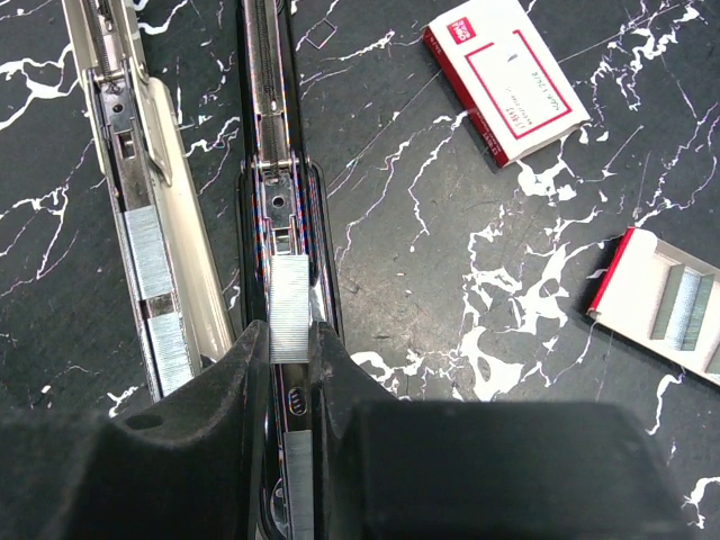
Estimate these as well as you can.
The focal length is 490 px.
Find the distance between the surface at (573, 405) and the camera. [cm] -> roughly 3.6cm
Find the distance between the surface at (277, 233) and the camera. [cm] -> roughly 17.5cm
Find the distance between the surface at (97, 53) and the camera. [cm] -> roughly 18.1cm
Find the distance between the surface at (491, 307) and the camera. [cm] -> roughly 20.5cm
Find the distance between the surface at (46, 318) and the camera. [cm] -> roughly 19.0cm
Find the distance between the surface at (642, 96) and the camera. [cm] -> roughly 22.3cm
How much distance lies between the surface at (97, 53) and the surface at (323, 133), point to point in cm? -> roughly 9.5cm
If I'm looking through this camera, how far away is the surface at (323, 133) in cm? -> roughly 21.1cm
